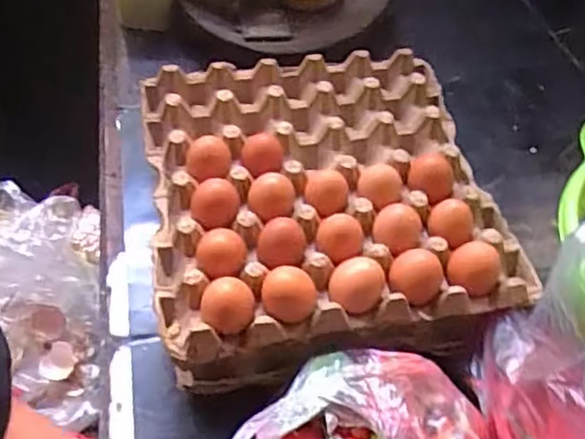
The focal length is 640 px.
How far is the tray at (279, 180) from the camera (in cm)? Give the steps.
Endpoints: (153, 284), (543, 287)
True size ≈ 37.0 cm
Size in the image = √((543 − 153)² + (287 − 284)²) = 390 px
Distance = focal length × true size / size in the image = 640 × 37.0 / 390 = 60.7 cm
